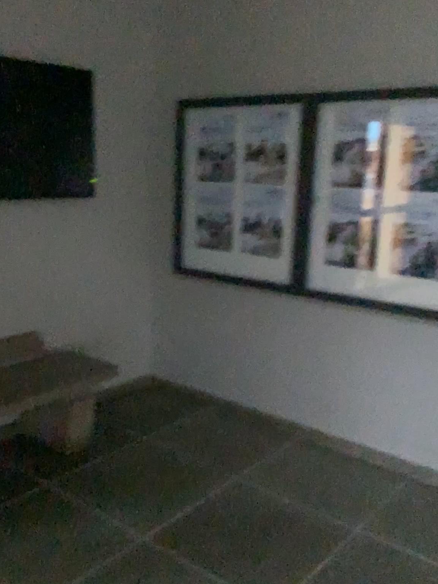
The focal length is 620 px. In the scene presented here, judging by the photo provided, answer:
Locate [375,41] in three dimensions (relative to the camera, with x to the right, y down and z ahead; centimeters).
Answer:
(79, -128, 316)

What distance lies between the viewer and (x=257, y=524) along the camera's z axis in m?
2.83

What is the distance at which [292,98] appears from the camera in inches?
138

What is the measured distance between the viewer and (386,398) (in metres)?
3.43

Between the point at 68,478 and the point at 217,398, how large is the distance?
4.33ft

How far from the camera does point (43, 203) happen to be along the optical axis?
3532 millimetres

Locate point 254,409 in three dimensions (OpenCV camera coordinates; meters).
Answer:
(0.23, 0.77, 4.02)

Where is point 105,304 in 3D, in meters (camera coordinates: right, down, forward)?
(-0.75, 0.08, 4.06)

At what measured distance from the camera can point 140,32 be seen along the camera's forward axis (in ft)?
12.9

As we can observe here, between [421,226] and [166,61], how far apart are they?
6.61 ft

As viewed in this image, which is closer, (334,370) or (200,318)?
(334,370)

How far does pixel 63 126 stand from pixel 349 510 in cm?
254

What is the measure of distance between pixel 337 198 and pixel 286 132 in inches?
19.7

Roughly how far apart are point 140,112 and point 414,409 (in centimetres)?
250

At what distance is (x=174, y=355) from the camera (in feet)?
14.4

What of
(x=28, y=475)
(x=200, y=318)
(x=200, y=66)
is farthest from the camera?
(x=200, y=318)

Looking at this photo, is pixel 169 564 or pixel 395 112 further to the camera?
pixel 395 112

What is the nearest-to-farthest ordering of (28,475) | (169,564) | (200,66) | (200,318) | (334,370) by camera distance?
(169,564) < (28,475) < (334,370) < (200,66) < (200,318)

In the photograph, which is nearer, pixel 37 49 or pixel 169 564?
pixel 169 564

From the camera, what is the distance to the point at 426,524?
2.90 m

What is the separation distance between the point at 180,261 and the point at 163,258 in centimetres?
19

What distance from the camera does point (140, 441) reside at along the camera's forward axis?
11.8 ft

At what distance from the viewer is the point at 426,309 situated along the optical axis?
10.5 ft
